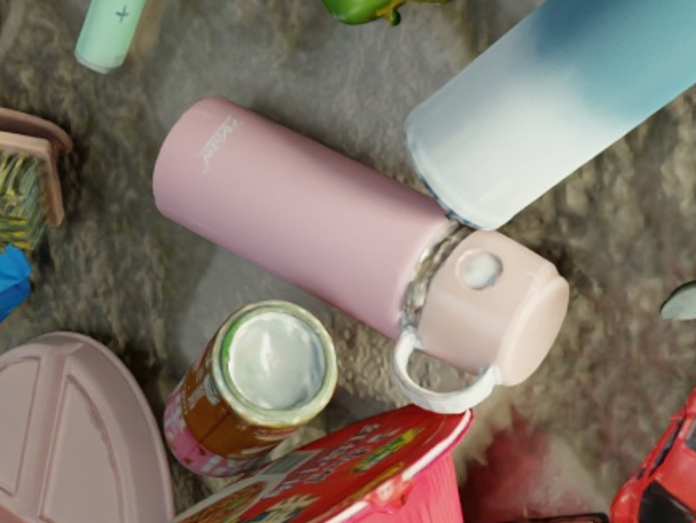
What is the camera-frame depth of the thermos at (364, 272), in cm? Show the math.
Edge pixels: (154, 165), (544, 359)
True span across the view ~ 20.0 cm
Apparent span = sqrt((544 - 154)**2 + (359 - 165)**2) = 436 px
Focal length ~ 1470 px
Depth = focal length * true span / apparent span = 1470 * 20.0 / 436 = 67.4 cm
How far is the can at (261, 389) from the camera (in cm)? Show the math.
Edge pixels: (316, 317), (182, 466)
True span across the view ~ 9.6 cm
Apparent span = sqrt((316 - 182)**2 + (466 - 317)**2) = 200 px
Depth = focal length * true span / apparent span = 1470 * 9.6 / 200 = 70.6 cm
